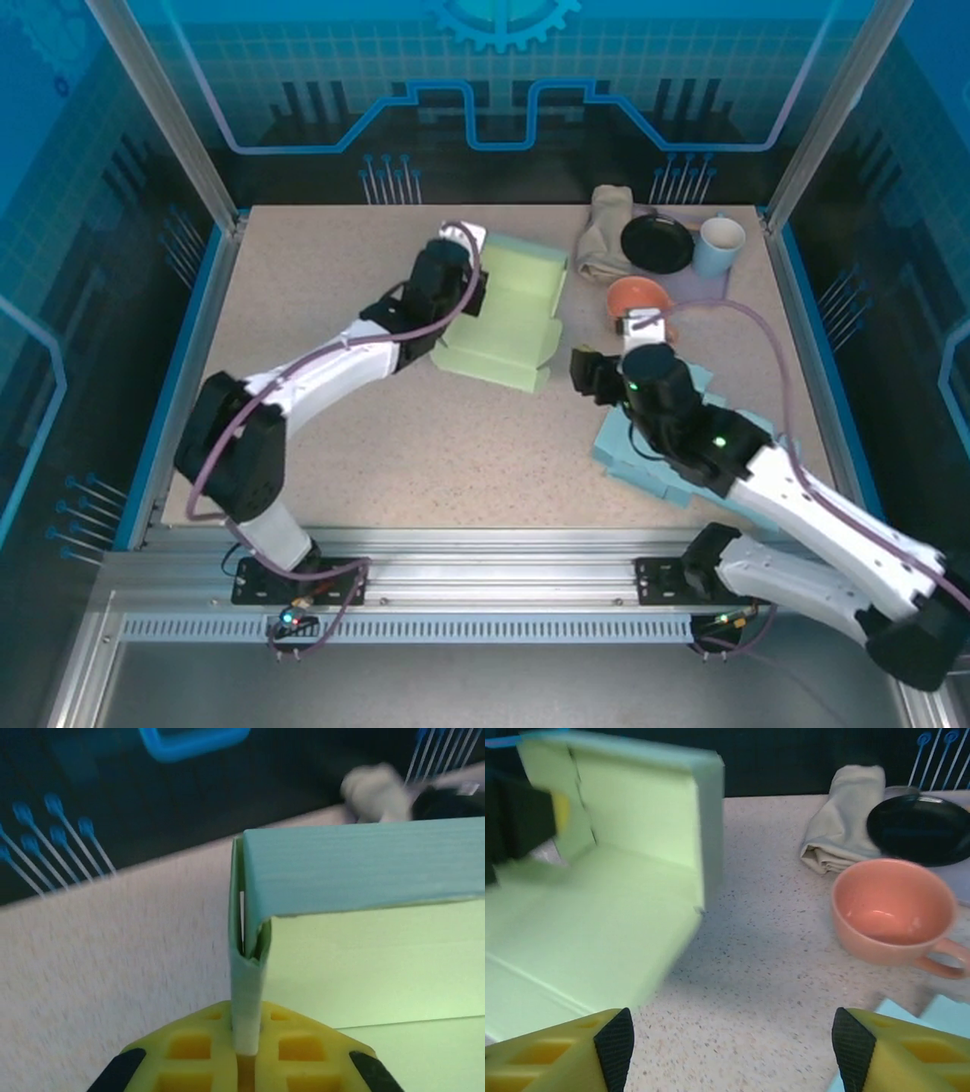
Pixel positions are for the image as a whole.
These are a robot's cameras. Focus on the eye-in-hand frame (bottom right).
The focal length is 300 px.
Depth check: which is nearer the camera, the spot at (x=894, y=1021) or the black plate @ (x=921, y=827)?
=> spot at (x=894, y=1021)
From where the camera stands, is the crumpled beige cloth @ (x=840, y=822) or the spot at (x=492, y=925) closer?
=> spot at (x=492, y=925)
Give the 3D distance separating the crumpled beige cloth @ (x=840, y=822) and the black plate @ (x=921, y=827). Answer in centimeters. Digits only.
=> 12.2
Compare the depth of the spot at (x=658, y=1044) and the spot at (x=565, y=949); which is closer to the camera?
=> spot at (x=565, y=949)
How far apart are the spot at (x=492, y=925) and the spot at (x=685, y=923) in real space, point to point in centimeters? Digits only.
=> 15.8
How far is the spot at (x=772, y=883) from the spot at (x=658, y=1044) in centimeters? Digits only.
=> 26.4
